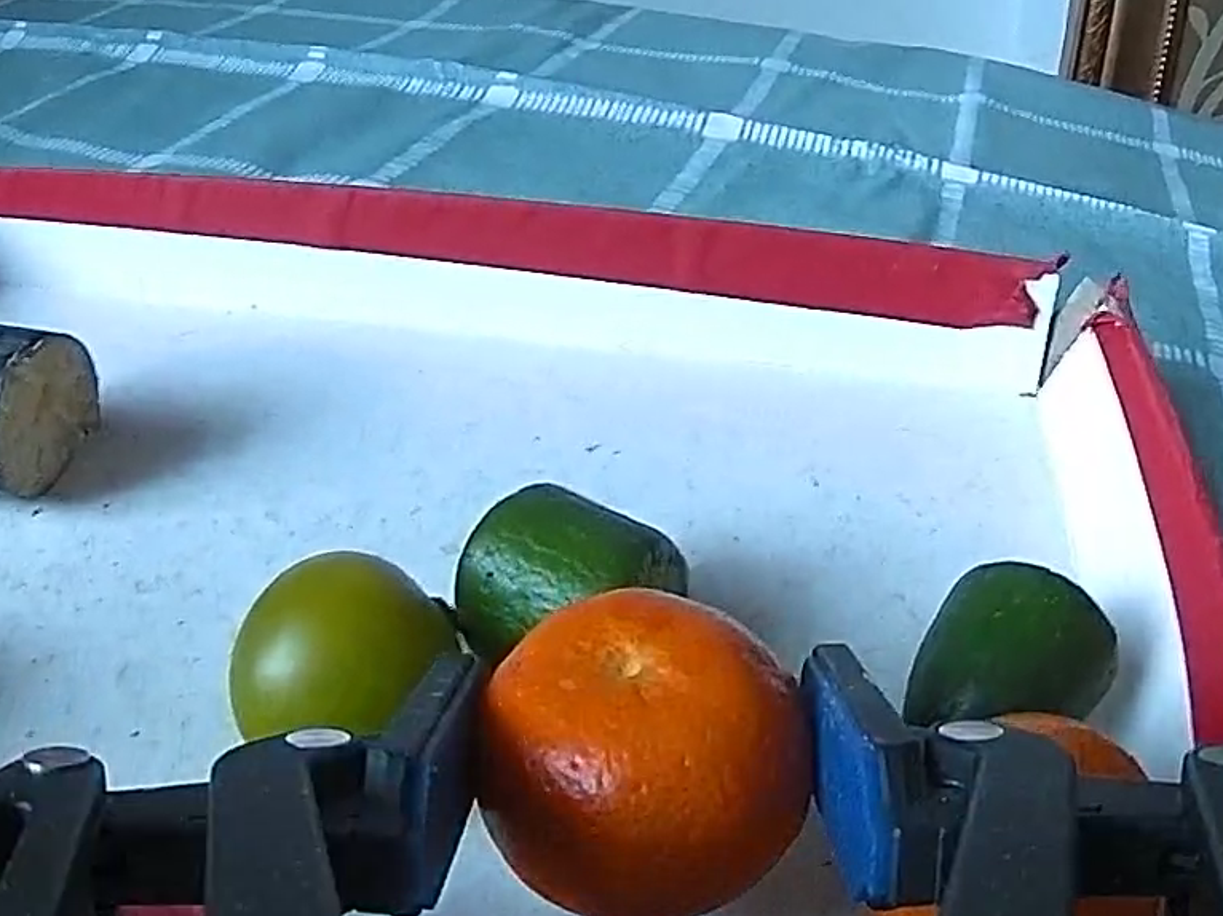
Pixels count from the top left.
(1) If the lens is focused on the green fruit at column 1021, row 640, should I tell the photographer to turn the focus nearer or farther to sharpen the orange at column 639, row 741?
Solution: nearer
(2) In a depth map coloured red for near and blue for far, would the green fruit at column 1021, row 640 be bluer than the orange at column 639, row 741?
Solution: yes
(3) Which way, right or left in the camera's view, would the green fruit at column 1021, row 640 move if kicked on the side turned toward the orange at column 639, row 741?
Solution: right
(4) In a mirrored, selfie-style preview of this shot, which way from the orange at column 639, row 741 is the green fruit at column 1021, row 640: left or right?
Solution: left
